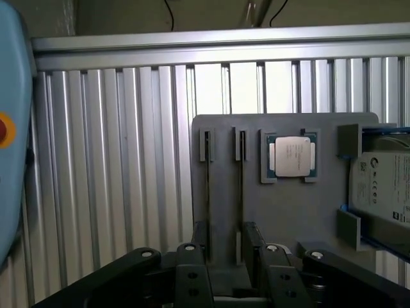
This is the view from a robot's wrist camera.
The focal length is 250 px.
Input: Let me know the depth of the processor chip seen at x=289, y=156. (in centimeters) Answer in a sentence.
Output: The z-distance from the camera to the processor chip seen at x=289, y=156 is 26.6 centimeters.
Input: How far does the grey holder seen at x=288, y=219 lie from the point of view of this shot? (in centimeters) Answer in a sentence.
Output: The z-distance from the camera to the grey holder seen at x=288, y=219 is 28.3 centimeters.
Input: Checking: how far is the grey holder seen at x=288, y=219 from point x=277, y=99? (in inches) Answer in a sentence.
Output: From the grey holder seen at x=288, y=219 to point x=277, y=99 it is 5.4 inches.
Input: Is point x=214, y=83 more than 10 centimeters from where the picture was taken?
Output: yep
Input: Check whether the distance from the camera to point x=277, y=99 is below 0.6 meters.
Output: yep
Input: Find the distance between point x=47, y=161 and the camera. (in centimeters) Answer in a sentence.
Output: Measured from the camera, point x=47, y=161 is 28.9 centimeters away.
